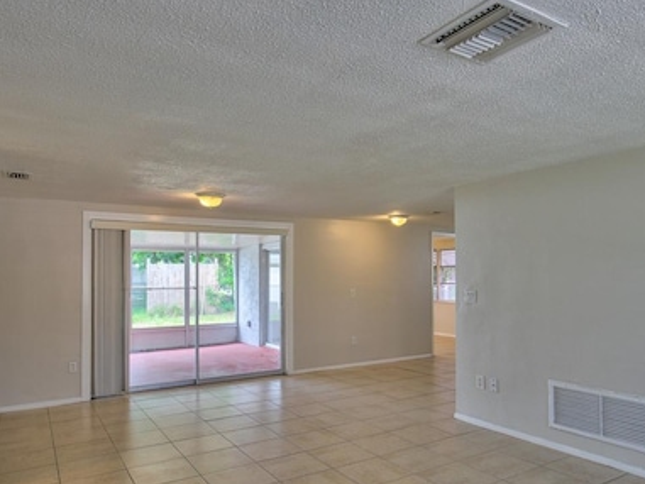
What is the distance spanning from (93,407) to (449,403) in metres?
3.90

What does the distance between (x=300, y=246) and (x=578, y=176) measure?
419 centimetres

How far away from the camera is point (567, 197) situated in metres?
3.93

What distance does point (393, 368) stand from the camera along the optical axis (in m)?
7.52

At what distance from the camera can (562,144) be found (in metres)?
3.39

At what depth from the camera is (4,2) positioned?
1713mm

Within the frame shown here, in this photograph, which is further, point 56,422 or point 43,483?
point 56,422

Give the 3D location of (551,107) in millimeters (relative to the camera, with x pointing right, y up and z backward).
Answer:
(1234, 722, -2666)

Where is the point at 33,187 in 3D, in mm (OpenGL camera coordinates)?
(-2780, 522, -4988)

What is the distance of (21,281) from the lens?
554cm

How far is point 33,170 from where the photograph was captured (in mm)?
4243

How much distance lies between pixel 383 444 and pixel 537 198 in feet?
8.04

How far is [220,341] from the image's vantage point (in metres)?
9.68

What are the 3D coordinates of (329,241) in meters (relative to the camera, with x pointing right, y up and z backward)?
(0.12, 0.00, -7.56)

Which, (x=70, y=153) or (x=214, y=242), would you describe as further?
(x=214, y=242)

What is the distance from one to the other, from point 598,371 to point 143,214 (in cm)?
516

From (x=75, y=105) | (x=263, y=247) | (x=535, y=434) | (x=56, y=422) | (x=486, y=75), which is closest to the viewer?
(x=486, y=75)

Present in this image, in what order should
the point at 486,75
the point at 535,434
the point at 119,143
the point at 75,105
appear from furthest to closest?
1. the point at 535,434
2. the point at 119,143
3. the point at 75,105
4. the point at 486,75

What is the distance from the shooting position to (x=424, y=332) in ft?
27.5

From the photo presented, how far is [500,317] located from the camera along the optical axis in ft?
14.6

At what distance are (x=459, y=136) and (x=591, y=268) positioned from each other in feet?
5.12

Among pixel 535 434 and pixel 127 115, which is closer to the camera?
pixel 127 115

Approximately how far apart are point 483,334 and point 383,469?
5.49 ft
